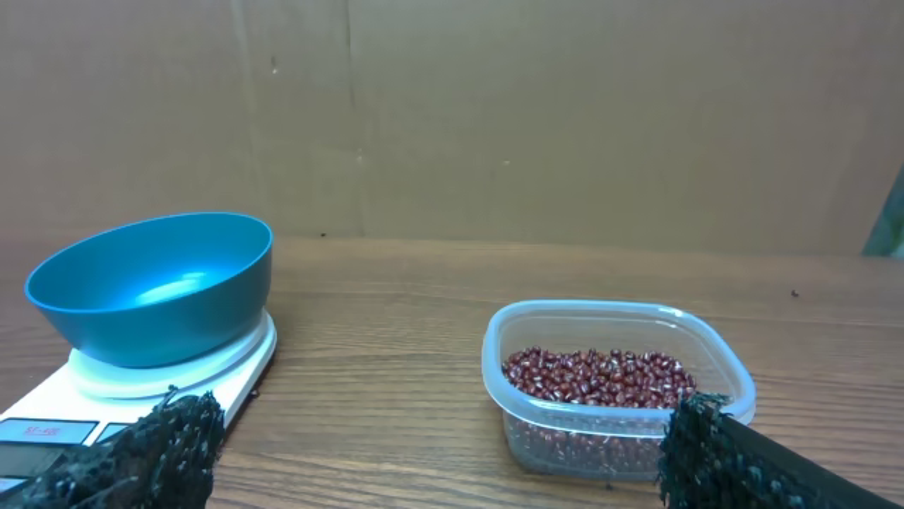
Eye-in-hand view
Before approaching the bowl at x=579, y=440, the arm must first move 74 mm right and 133 mm down.
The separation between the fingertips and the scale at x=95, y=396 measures 342 mm.
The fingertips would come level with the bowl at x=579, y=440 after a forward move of 120 mm.
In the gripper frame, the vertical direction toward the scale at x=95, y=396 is down.
